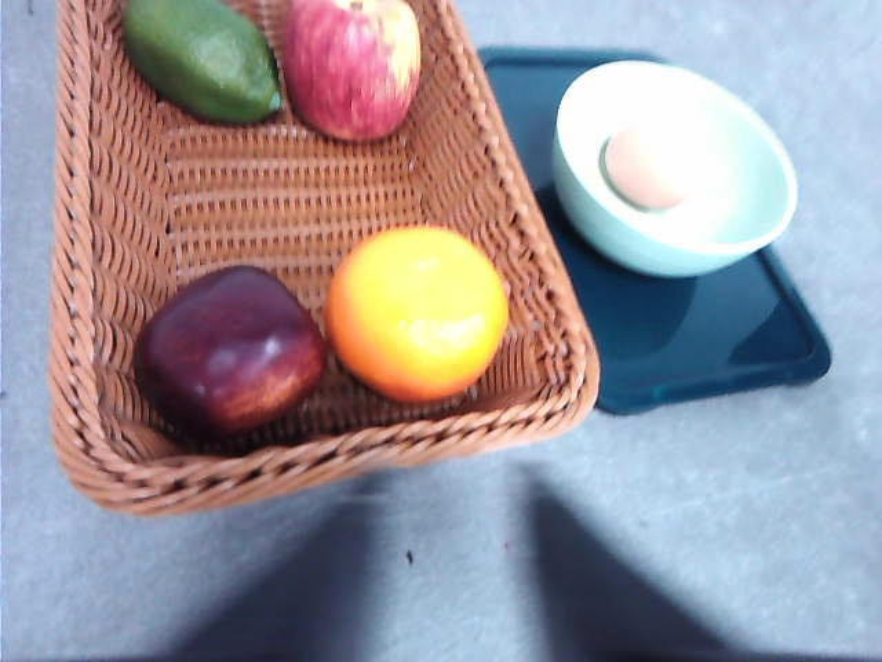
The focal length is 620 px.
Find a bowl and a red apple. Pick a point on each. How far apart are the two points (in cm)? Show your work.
Bowl: pixel (742, 206), depth ≈ 37.2 cm
Red apple: pixel (350, 48), depth ≈ 29.9 cm
Gap across the image ≈ 22.7 cm
Depth gap = 37.2 − 29.9 = 7.3 cm
Straight-line distance = √(gap across the image² + depth gap²) = √(22.7² + 7.3²) = 23.8 cm
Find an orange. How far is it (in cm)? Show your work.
Pixel: (418, 304)
Opposite edges: (342, 262), (490, 360)
Apparent span = √((490 − 342)² + (360 − 262)²) = 178 px
Actual span ≈ 7.3 cm
Depth = focal length × actual span ÷ apparent span = 620 × 7.3 ÷ 178 = 25.4 cm
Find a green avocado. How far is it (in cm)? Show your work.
Pixel: (207, 58)
Opposite edges: (132, 62), (274, 62)
Apparent span = 274 − 132 = 142 px
Actual span ≈ 6.9 cm
Depth = focal length × actual span ÷ apparent span = 620 × 6.9 ÷ 142 = 30.1 cm
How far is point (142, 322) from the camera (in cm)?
25.1
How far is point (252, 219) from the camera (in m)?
0.32
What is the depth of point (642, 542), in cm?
29.1
